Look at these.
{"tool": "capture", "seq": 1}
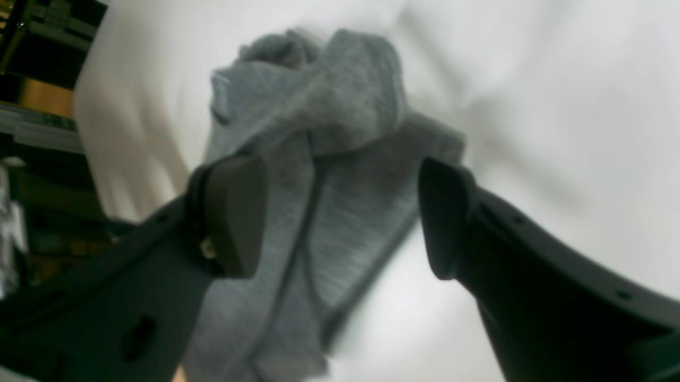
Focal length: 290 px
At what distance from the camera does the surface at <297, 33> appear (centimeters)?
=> 25.8 cm
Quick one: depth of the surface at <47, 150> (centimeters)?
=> 68.7 cm
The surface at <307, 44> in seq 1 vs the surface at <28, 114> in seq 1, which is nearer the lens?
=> the surface at <307, 44> in seq 1
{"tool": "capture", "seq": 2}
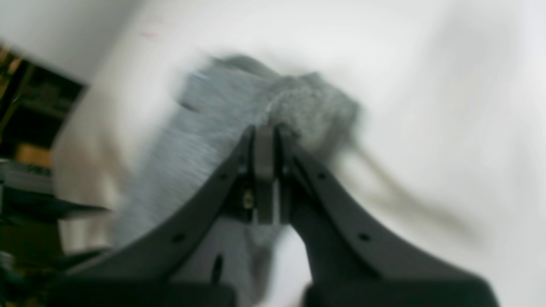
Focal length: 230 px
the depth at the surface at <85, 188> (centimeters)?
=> 42.5 cm
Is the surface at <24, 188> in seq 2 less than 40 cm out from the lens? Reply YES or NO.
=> NO
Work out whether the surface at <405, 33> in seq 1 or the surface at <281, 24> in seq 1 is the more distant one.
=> the surface at <281, 24> in seq 1
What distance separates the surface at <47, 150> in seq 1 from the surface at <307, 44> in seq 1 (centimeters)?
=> 80.4 cm
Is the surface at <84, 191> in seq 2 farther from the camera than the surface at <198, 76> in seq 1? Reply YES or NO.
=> YES
